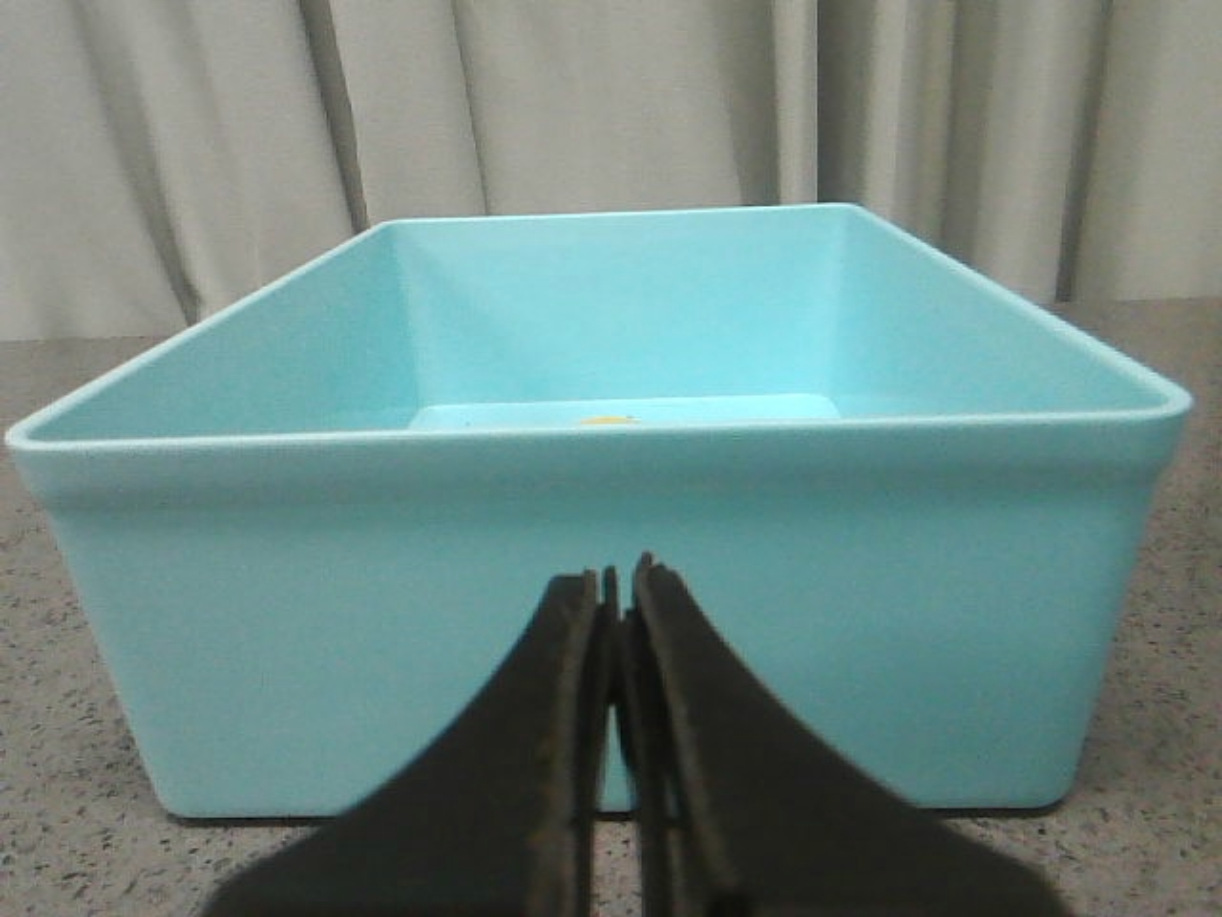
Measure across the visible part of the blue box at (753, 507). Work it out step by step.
Real size ≈ 22.0 cm
Endpoints: (49, 516), (1147, 502)
Size in pixels = √((1147 − 49)² + (516 − 502)²) = 1098 px
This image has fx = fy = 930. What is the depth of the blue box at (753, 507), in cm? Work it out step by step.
Depth = focal length × real size / size in pixels = 930 × 22.0 / 1098 = 18.6 cm
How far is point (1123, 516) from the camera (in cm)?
18.7
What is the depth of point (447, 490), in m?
0.187
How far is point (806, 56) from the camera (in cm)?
63.0
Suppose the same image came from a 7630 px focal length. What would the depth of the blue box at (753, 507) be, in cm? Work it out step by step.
Depth = focal length × real size / size in pixels = 7630 × 22.0 / 1098 = 152.9 cm
